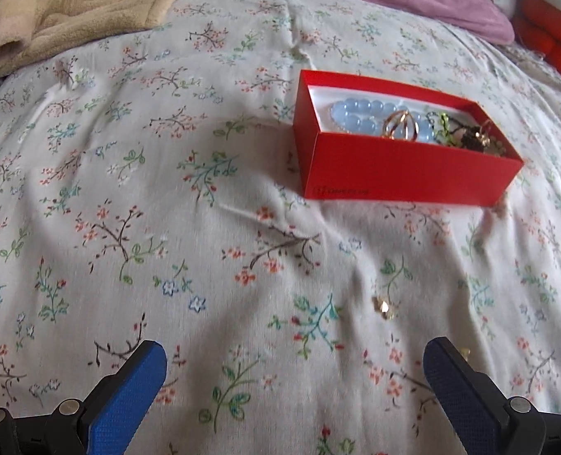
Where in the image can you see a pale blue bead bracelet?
[357,114]

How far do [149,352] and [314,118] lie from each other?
154 mm

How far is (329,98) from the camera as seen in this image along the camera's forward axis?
22.6 cm

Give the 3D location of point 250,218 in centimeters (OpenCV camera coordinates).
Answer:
(-1.9, -0.6, 19.2)

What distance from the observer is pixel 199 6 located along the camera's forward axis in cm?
37.5

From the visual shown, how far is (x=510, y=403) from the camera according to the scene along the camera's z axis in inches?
2.17

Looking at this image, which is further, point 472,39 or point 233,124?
point 472,39

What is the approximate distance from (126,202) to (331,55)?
1.005 ft

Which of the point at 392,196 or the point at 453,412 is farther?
the point at 392,196

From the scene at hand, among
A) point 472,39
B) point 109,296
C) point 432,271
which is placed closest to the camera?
point 109,296

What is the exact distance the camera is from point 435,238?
194mm

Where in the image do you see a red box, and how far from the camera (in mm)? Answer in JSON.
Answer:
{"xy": [403, 169], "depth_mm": 192}

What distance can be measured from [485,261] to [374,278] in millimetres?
102

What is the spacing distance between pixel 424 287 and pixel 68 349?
0.744ft

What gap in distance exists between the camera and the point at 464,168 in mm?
191

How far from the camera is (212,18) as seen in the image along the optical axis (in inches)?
14.02

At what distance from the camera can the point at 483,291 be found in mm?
181

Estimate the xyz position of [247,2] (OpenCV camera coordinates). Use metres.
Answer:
(-0.057, -0.358, 0.380)

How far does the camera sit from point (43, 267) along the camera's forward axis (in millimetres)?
167

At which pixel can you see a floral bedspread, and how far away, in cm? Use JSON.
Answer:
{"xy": [140, 202], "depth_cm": 19.9}
